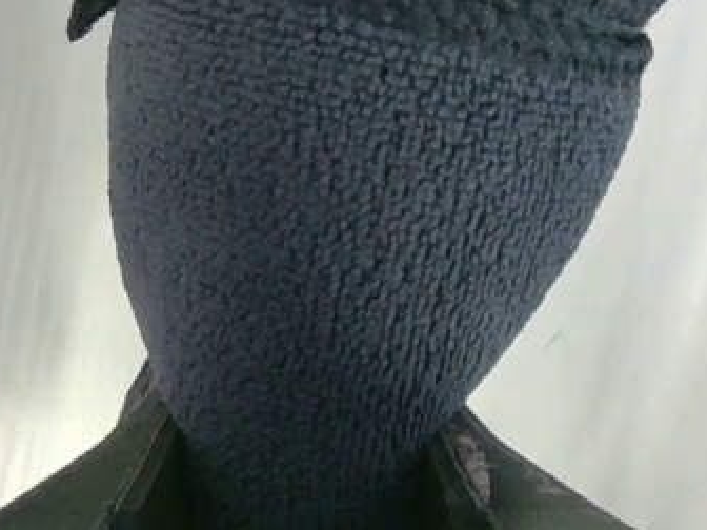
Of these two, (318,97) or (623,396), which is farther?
(623,396)

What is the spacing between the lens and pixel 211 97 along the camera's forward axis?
0.093 metres

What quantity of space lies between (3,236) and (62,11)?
58mm

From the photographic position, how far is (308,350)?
99mm

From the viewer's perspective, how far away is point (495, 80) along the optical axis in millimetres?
93

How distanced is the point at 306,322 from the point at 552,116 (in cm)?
3.4

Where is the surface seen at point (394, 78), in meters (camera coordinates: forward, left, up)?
(0.090, -0.004, 0.018)

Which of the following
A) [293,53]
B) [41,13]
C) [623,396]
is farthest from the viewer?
[623,396]

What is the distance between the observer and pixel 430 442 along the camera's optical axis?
0.356 feet

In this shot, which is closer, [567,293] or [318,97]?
[318,97]

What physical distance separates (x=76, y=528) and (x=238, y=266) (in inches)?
1.24

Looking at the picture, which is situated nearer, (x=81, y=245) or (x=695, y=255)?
(x=81, y=245)

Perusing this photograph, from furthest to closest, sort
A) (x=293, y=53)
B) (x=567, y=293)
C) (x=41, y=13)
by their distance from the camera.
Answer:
(x=567, y=293), (x=41, y=13), (x=293, y=53)

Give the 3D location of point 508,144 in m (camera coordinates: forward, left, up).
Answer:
(0.095, -0.016, 0.012)

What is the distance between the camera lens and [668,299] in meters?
0.422

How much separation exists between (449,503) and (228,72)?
4.9 cm

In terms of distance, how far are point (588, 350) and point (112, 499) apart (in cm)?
32.8

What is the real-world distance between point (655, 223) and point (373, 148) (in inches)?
13.23

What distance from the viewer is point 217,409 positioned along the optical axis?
0.104 metres

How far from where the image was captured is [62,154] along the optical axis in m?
0.230

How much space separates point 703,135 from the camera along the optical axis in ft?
1.341

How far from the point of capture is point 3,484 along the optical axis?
24.0 centimetres

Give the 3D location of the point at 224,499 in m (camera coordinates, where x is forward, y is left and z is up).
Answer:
(0.108, 0.016, -0.028)
